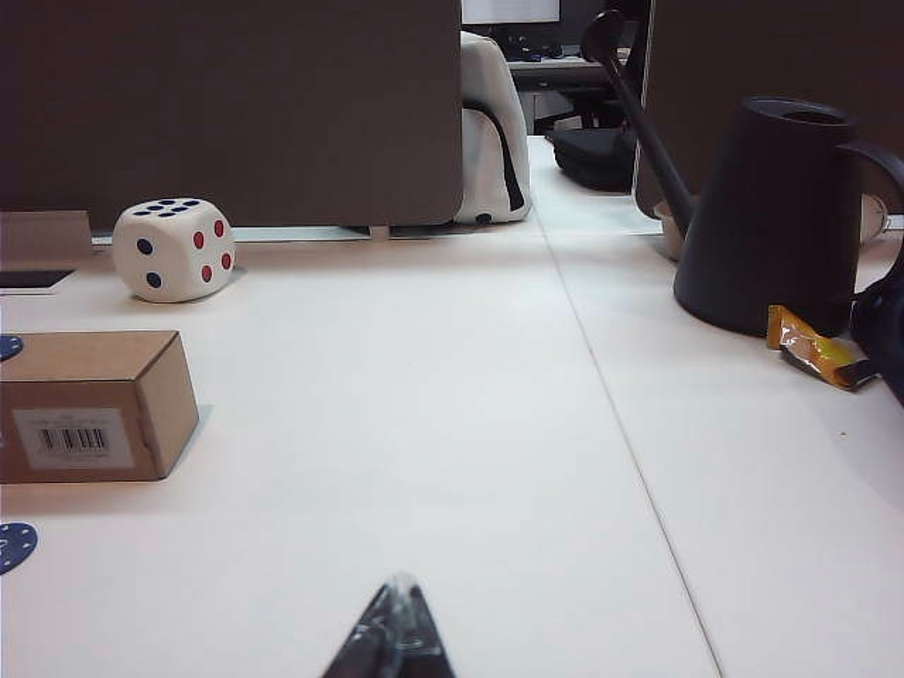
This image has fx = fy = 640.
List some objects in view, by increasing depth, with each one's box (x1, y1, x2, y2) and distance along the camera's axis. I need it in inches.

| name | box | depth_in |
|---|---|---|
| blue poker chip | [0, 523, 38, 575] | 13.0 |
| brown cardboard box | [0, 331, 198, 483] | 14.0 |
| blue poker chip | [0, 335, 24, 362] | 15.0 |
| orange snack wrapper | [767, 305, 877, 390] | 18.7 |
| black gooseneck kettle | [582, 11, 904, 383] | 20.3 |
| white dice | [112, 198, 234, 302] | 23.1 |
| computer monitor | [634, 0, 904, 216] | 26.6 |
| computer monitor | [0, 0, 462, 232] | 27.7 |
| white backpack | [453, 31, 531, 225] | 31.1 |
| black bag | [548, 129, 637, 194] | 37.9 |

